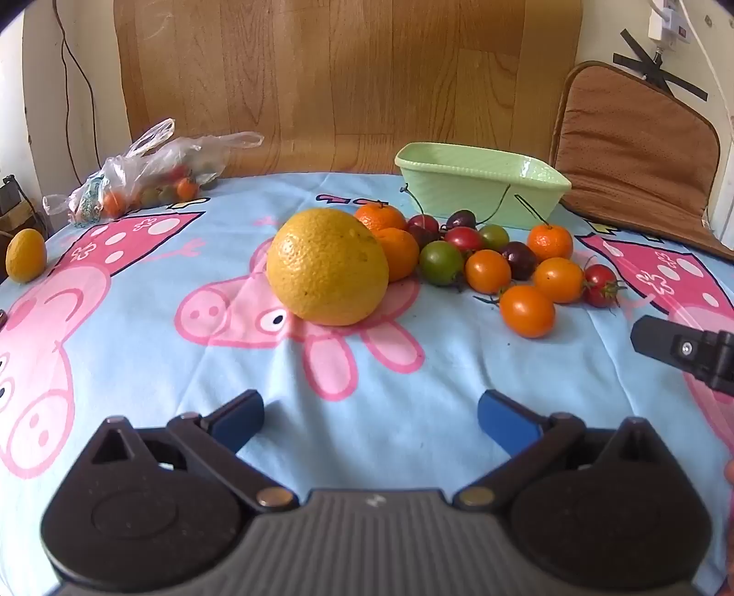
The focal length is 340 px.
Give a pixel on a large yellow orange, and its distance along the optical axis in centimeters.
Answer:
[328,266], 15.8 centimeters

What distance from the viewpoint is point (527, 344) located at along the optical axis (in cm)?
18.0

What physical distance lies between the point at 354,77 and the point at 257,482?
506 millimetres

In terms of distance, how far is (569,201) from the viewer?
15.42 inches

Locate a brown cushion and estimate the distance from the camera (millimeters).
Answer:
[638,151], 382 millimeters

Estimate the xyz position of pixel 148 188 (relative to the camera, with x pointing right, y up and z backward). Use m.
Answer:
(-0.311, 0.174, -0.368)

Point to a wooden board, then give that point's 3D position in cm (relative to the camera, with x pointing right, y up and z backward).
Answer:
[349,78], at (-3.8, 34.0, -40.4)

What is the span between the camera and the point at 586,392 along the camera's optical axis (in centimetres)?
15.2

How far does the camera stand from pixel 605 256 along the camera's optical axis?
0.260 meters

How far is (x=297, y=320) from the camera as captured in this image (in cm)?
19.2

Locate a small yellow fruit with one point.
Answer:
(26, 256)

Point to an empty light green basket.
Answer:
[482,188]

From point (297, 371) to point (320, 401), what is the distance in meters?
0.021

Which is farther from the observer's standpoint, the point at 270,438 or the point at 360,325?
the point at 360,325

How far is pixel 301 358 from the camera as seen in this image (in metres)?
0.171

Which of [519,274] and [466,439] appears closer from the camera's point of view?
[466,439]

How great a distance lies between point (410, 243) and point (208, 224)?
0.222 metres

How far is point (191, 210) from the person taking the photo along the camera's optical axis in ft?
1.153

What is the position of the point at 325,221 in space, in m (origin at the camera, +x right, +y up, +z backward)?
(-0.026, 0.048, -0.168)

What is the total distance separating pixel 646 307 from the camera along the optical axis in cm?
20.6

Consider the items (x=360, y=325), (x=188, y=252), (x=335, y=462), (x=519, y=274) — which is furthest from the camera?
(x=188, y=252)

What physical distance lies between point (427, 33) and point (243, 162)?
338 millimetres
